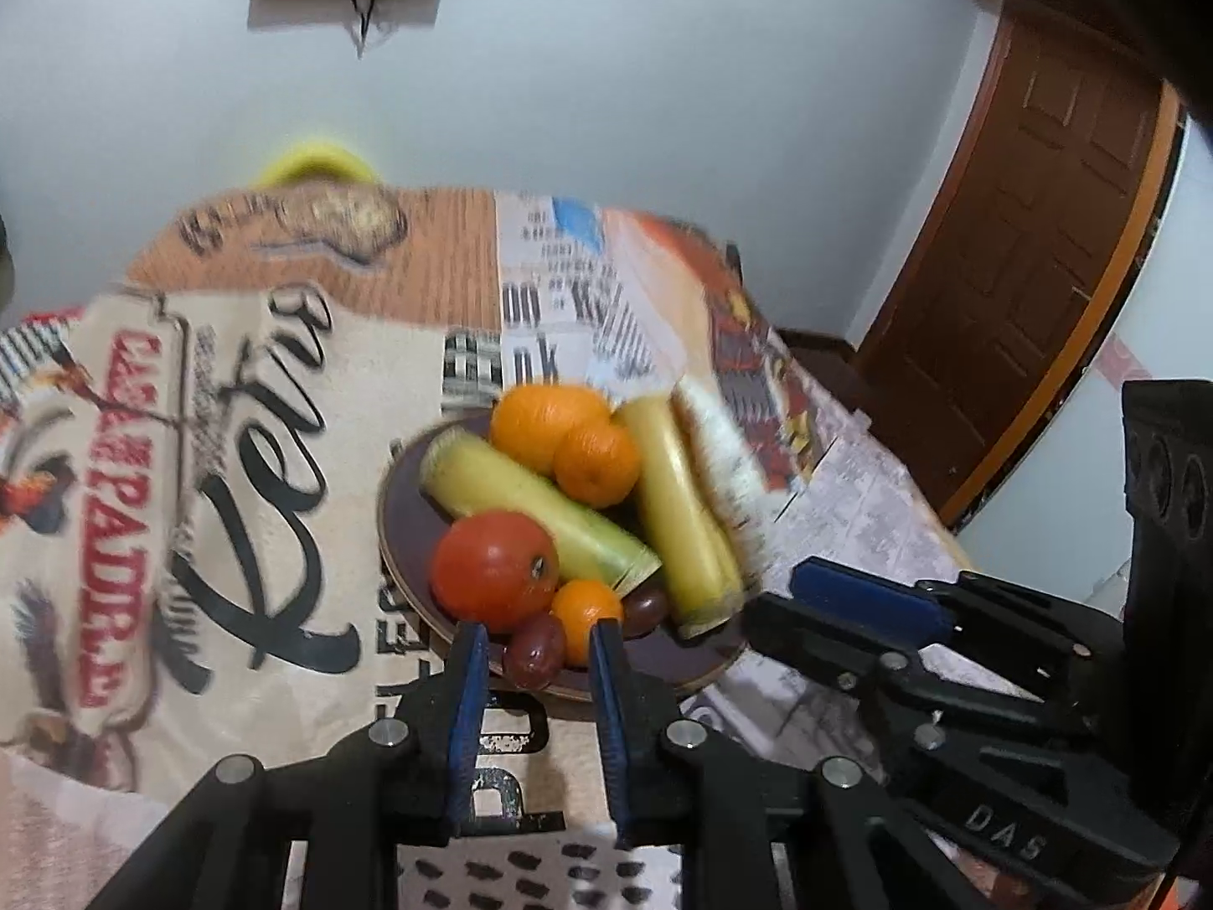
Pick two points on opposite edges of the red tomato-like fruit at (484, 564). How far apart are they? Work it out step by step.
True size ≈ 4.6 cm
Edges: (437, 546), (555, 591)
Size in the image = sqrt((555 - 437)^2 + (591 - 546)^2) = 126 px
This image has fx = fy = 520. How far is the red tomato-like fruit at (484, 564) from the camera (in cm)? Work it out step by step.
Depth = focal length * true size / size in the image = 520 * 4.6 / 126 = 19.0 cm
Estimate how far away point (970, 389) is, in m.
1.398
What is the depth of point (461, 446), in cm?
23.3
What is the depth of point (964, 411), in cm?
143.7
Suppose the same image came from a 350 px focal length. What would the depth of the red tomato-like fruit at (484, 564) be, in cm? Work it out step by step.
Depth = focal length * true size / size in the image = 350 * 4.6 / 126 = 12.8 cm
